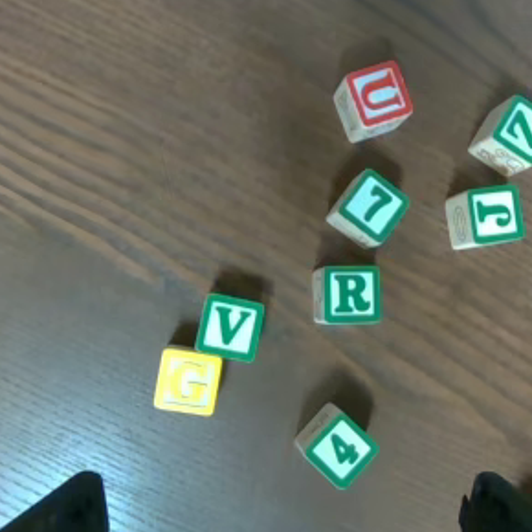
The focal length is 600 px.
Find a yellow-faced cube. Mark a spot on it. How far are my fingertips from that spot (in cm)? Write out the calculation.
Where the fingertips would meet: at (274, 506), depth ≈ 9.5 cm
Yellow-faced cube: at (186, 387), depth ≈ 29.9 cm
Forward = object depth - fingertip depth = 29.9 - 9.5 = 20.4 cm
Right of the fingertips ≈ -4.7 cm
Down from the fingertips ≈ 1.3 cm
Straight-line distance = √(forward² + right² + down²) = √(20.4² + (-4.7)² + 1.3²) = 21.0 cm
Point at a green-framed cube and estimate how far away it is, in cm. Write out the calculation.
Position in the image: (233, 316)
Opposite edges: (200, 321), (259, 334)
Size in the image = √((259 - 200)² + (334 - 321)²) = 60 px
Real size ≈ 3.1 cm
Depth = focal length × real size / size in the image = 600 × 3.1 / 60 = 31.0 cm
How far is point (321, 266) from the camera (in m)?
0.341
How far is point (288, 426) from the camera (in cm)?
33.6
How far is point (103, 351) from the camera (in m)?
0.324
